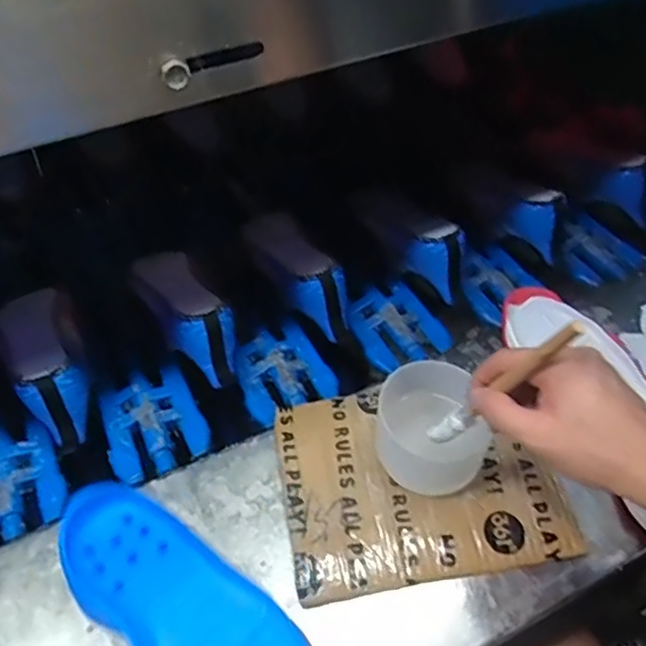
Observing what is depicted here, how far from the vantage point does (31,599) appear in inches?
18.52

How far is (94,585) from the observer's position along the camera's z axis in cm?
38.4

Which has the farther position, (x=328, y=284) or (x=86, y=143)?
(x=86, y=143)

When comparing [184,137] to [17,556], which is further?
[184,137]

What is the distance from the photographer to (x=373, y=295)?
2.402ft

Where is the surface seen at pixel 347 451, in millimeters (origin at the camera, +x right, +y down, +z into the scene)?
(22, 115, 540)

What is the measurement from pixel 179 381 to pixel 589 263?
52.6 centimetres

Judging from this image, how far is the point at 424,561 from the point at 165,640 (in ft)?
0.691

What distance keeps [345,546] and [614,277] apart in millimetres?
510

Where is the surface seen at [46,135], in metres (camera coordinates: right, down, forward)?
(-0.353, -0.239, 0.775)

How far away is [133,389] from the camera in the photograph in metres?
0.638

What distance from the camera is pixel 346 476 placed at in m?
0.524

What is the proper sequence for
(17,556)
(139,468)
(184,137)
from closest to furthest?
(17,556), (139,468), (184,137)

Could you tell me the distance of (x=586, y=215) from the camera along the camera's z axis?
0.845 meters

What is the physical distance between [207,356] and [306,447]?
0.136m

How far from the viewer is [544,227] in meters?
0.722

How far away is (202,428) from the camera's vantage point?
24.20 inches

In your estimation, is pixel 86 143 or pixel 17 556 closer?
pixel 17 556

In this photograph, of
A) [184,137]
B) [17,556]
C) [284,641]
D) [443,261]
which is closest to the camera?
[284,641]

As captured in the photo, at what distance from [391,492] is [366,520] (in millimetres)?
33

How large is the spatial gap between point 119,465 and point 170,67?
39.2 cm

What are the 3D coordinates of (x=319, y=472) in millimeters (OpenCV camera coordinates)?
(-3, 129, 525)

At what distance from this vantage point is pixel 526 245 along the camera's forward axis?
762mm
